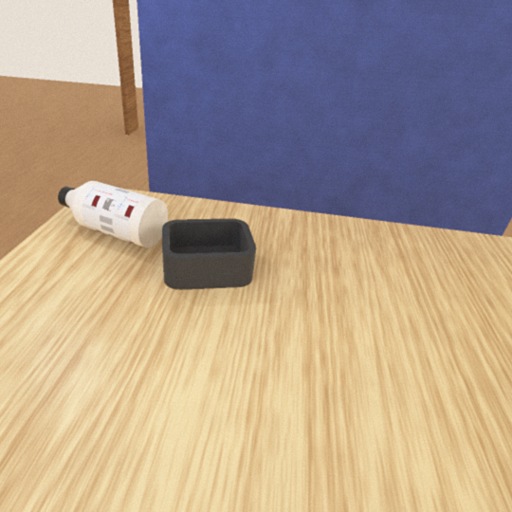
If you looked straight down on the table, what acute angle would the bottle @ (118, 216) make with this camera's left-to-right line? 23 degrees
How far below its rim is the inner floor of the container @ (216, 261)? 3.7 cm
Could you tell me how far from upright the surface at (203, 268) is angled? 0 degrees
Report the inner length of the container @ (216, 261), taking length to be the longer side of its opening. 9.4 cm
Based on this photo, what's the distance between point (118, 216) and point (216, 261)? 15.2 cm
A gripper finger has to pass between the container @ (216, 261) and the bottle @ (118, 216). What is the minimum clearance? 2.4 cm
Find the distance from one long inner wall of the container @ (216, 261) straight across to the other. 7.2 cm
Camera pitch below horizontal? 34 degrees
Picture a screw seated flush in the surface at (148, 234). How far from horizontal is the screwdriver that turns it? 0 degrees
